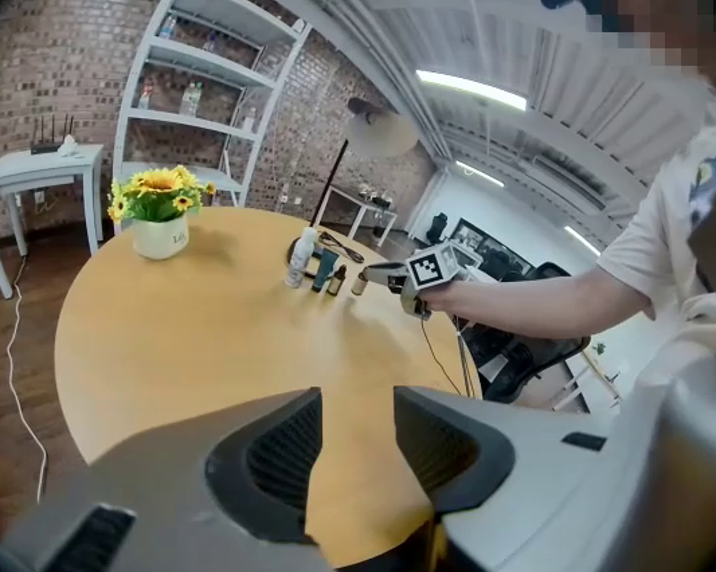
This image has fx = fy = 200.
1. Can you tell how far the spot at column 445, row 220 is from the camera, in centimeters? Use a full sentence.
From the lens, the spot at column 445, row 220 is about 528.0cm away.
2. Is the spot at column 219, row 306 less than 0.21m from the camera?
No.
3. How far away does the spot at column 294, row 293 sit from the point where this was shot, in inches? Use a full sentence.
The z-distance from the camera to the spot at column 294, row 293 is 17.5in.
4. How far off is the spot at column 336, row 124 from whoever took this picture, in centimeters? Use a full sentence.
In camera coordinates, the spot at column 336, row 124 has a depth of 234.8cm.
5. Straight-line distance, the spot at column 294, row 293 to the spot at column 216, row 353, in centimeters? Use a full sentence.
In the real scene, the spot at column 294, row 293 and the spot at column 216, row 353 are separated by 22.0cm, point to point.
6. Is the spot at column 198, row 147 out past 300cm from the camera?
No.
